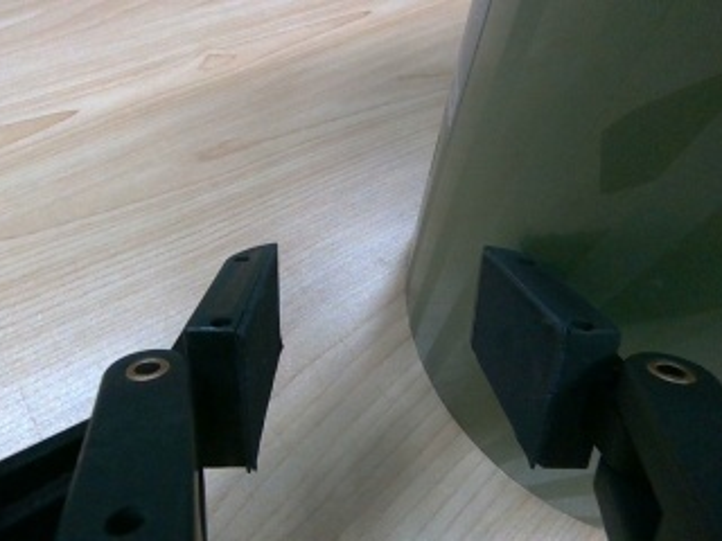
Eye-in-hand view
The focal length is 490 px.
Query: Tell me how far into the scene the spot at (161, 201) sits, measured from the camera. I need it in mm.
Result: Around 198 millimeters.
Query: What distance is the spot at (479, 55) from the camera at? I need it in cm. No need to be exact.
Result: 10 centimeters or so.
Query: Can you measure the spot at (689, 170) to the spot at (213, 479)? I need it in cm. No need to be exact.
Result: Close to 14 centimeters.
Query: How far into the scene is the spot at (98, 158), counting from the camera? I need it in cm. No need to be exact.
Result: 20 centimeters or so.
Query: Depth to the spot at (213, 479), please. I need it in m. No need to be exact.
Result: 0.15 meters from the camera.
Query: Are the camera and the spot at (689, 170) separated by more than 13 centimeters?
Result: no
